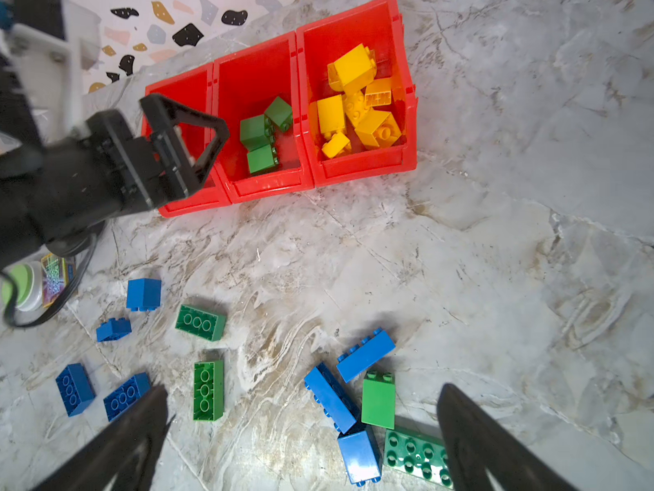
Would the green brick near column 209, row 372 survive a crop that discards everything to the left of the gripper?
No
Turned a quarter turn counterclockwise, would the blue brick near column 321, row 382 sit above the green brick near column 209, row 372 in the picture?
Yes
